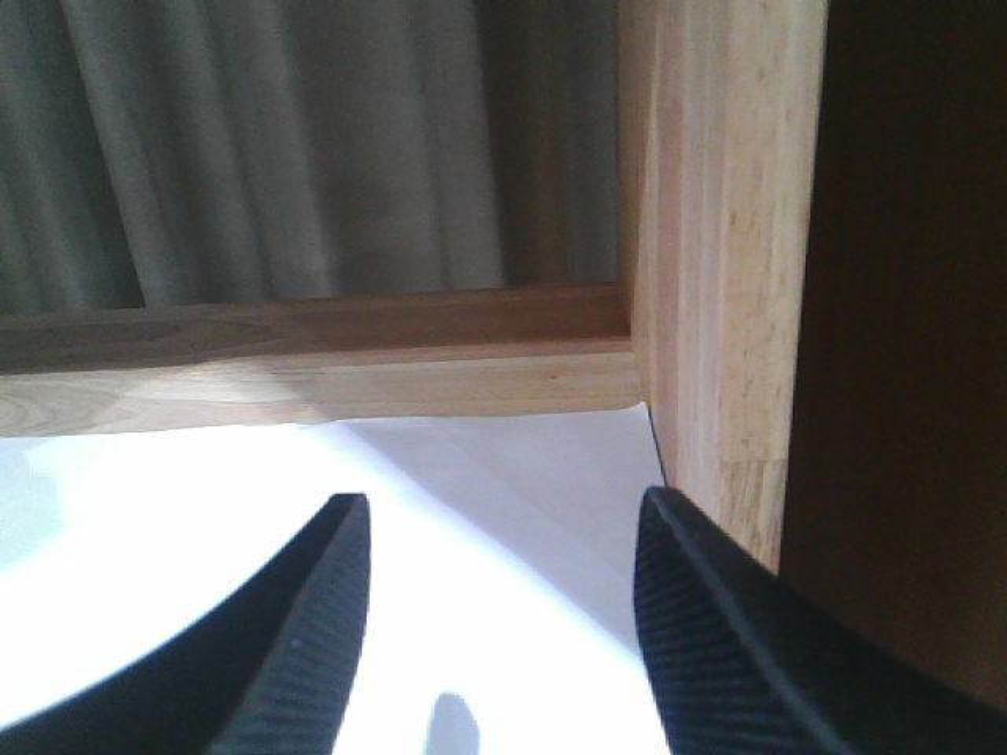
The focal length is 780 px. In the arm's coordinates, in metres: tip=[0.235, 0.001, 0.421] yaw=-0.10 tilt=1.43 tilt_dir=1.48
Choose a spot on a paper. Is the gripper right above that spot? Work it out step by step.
Paper: pixel (474, 474)
Going straight down, the gripper lands: below the picture
Offset right in the picture: about -0.014 m
Offset up in the picture: about 0.147 m
Picture right, in the arm's axes = (cos(yaw), sin(yaw)) = (cos(-0.10), sin(-0.10)) = (0.995, -0.100)
Picture up, in the arm's axes = (-sin(yaw), cos(yaw)) = (0.100, 0.995)
Move = offset right * picture right + offset up * picture up = -0.014 * (0.995, -0.100) + 0.147 * (0.100, 0.995) = (0.001, 0.148) m
Target = tip + move = (0.235, 0.001) + (0.001, 0.148) = (0.236, 0.149) m
Length of the move = sqrt(0.001^2 + 0.148^2) = 0.148 m
Lined up (within 0.02 m)? 0.148 >= 0.02, so no
